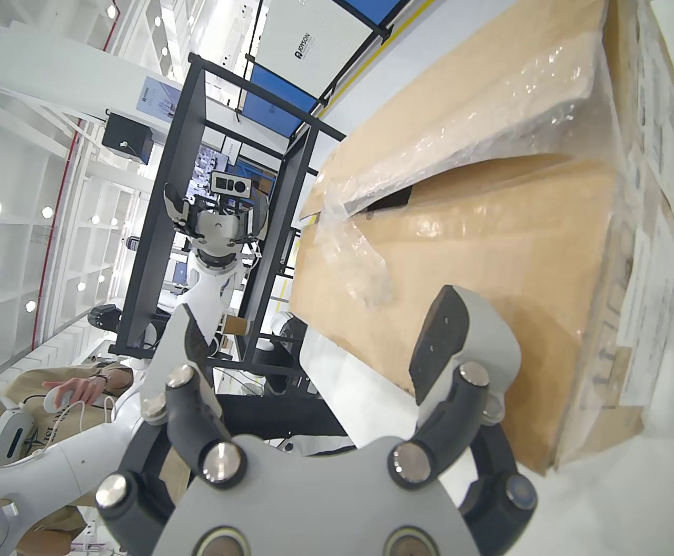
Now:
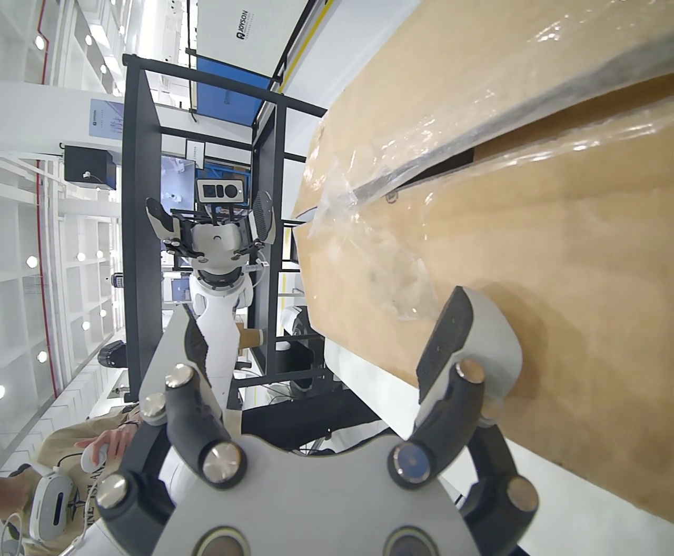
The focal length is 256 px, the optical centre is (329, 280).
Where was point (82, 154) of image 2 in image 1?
[125, 124]
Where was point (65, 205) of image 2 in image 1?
[94, 167]
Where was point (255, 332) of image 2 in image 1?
[242, 321]
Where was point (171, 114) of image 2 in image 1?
[218, 110]
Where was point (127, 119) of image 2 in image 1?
[179, 107]
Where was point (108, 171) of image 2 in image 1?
[145, 146]
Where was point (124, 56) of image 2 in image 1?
[190, 53]
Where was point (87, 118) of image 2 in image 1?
[138, 93]
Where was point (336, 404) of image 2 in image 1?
[301, 412]
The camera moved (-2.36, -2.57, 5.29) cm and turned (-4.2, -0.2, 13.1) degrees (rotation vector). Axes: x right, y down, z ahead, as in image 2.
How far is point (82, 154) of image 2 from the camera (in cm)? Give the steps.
In image 1: (125, 124)
Lens distortion: too large to triangulate
Estimated depth ≈ 255.9 cm
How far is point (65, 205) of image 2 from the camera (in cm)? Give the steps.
In image 1: (94, 167)
Lens distortion: too large to triangulate
Estimated depth ≈ 359.0 cm
